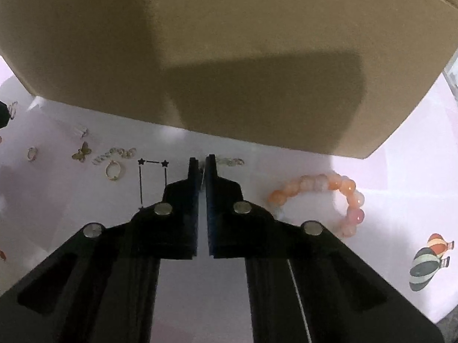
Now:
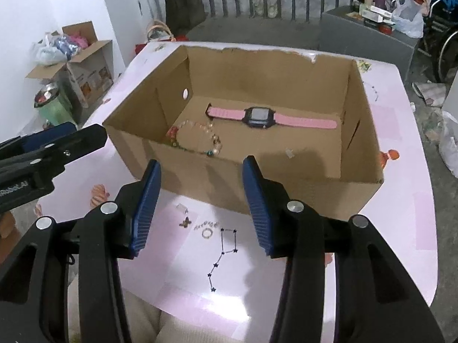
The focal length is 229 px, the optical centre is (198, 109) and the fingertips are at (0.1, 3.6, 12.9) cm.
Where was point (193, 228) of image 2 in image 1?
[92, 162]
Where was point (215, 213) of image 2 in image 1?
[132, 132]
